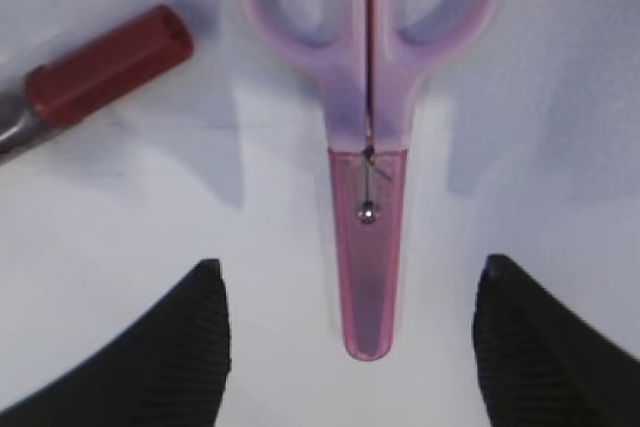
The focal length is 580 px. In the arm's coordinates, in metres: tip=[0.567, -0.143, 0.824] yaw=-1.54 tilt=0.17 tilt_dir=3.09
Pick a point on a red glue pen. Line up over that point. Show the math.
Red glue pen: pixel (92, 85)
Going straight down, the gripper lands at: (348, 197)
Error right in the picture ~ -0.052 m
Error up in the picture ~ 0.033 m
Picture right, in the arm's axes = (cos(yaw), sin(yaw)) = (cos(-1.54), sin(-1.54)) = (0.031, -1.000)
Picture up, in the arm's axes = (-sin(yaw), cos(yaw)) = (1.000, 0.031)
Move = error right * picture right + error up * picture up = -0.052 * (0.031, -1.000) + 0.033 * (1.000, 0.031) = (0.031, 0.053) m
Goal = tip + move = (0.567, -0.143) + (0.031, 0.053) = (0.598, -0.090) m
Length of the move = sqrt(0.031**2 + 0.053**2) = 0.061 m
Lined up already (within 0.02 m)? 0.061 >= 0.02, so no
